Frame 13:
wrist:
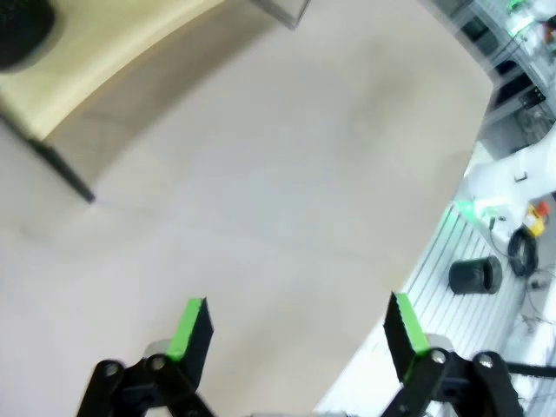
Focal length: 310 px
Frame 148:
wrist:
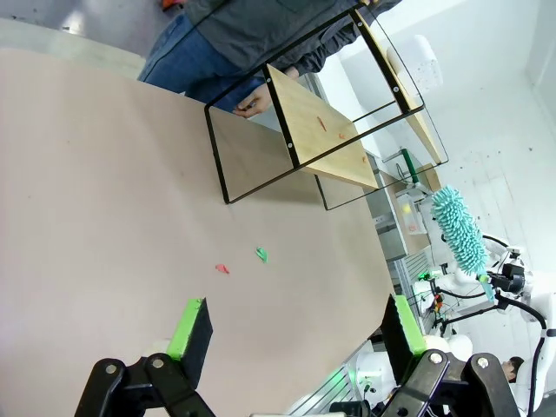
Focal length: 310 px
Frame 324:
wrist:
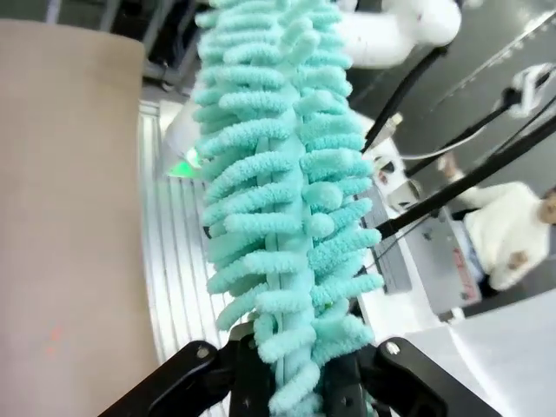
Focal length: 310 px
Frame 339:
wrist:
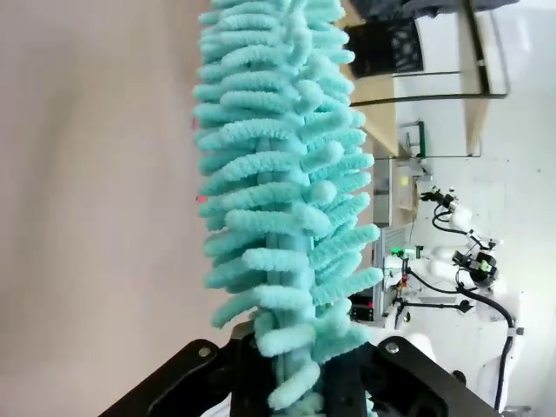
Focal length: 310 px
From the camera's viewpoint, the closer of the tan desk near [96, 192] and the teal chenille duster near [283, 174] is the teal chenille duster.
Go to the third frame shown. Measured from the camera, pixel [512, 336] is 445mm away.
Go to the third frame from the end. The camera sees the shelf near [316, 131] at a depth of 585mm.
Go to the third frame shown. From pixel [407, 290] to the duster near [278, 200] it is 893mm.
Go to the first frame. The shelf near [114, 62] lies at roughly 195mm from the camera.
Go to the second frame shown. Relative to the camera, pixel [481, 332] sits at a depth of 2953mm.
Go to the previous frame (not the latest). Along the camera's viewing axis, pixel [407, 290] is 888mm out.
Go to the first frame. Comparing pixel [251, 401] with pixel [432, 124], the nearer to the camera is pixel [251, 401].
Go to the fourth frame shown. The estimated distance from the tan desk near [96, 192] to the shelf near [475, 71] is 431mm.
